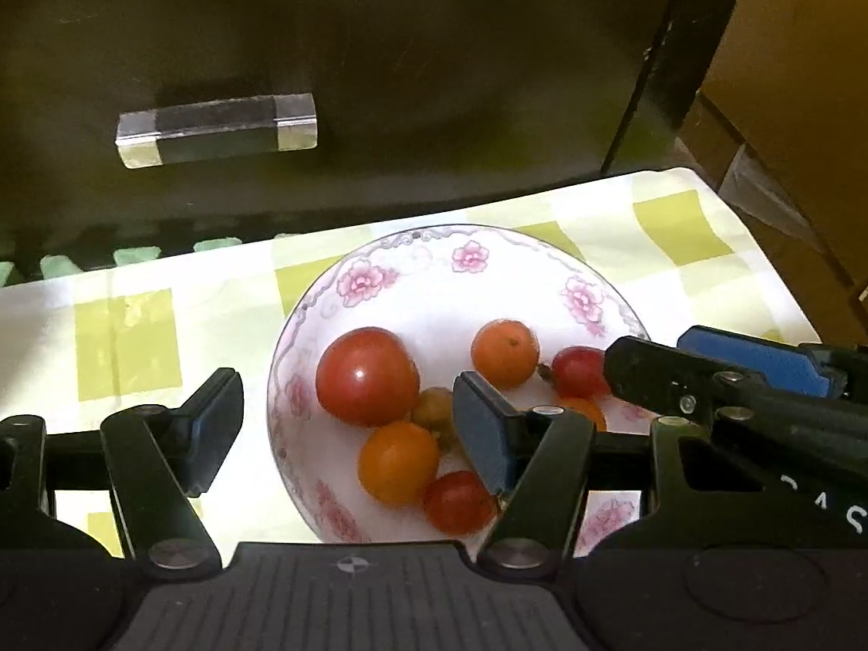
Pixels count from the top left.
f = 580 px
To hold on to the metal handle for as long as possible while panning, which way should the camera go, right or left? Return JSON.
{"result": "left"}
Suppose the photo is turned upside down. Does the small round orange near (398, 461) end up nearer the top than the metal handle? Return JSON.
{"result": "yes"}
